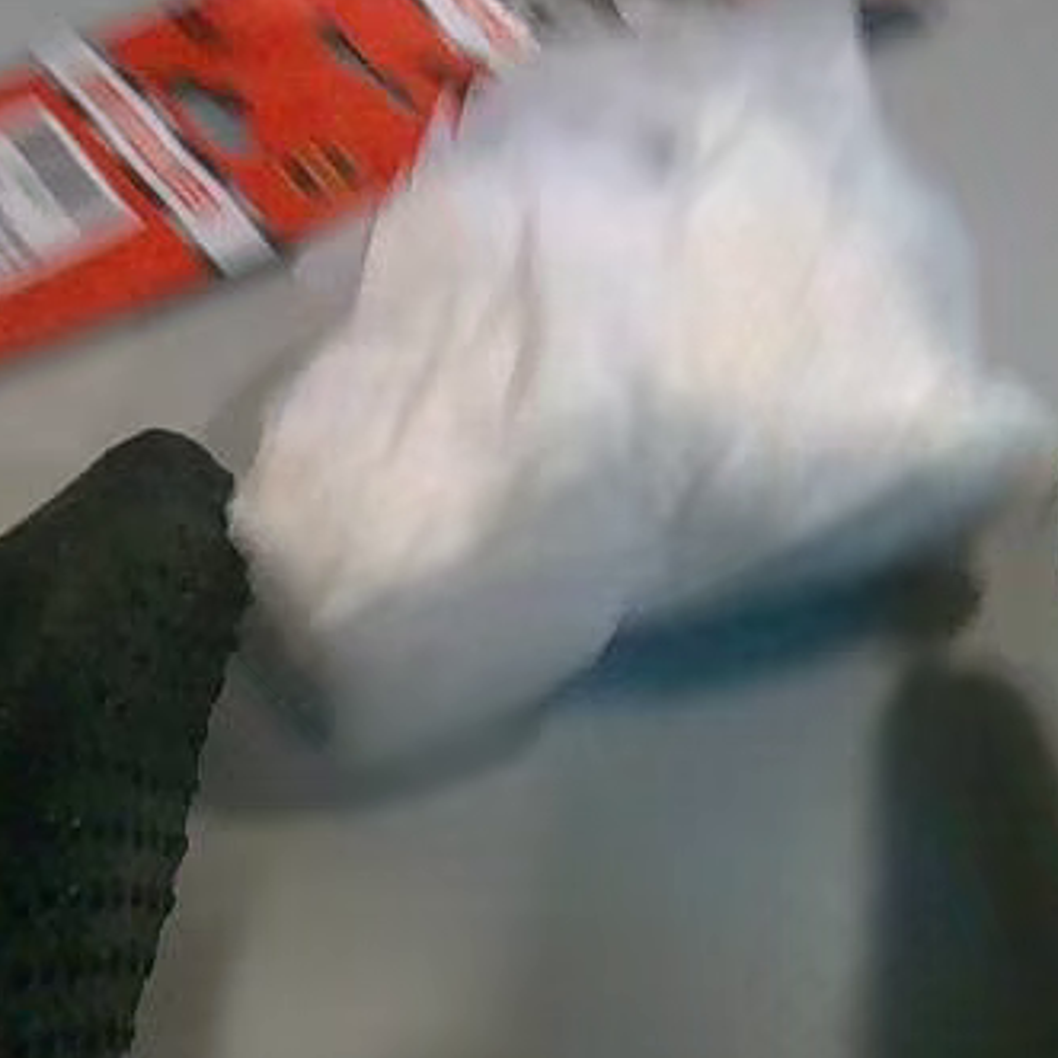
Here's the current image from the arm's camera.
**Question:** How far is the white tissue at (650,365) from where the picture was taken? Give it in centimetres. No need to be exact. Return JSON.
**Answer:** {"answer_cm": 9}

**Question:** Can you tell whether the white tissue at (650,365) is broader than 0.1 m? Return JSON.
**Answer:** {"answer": false}

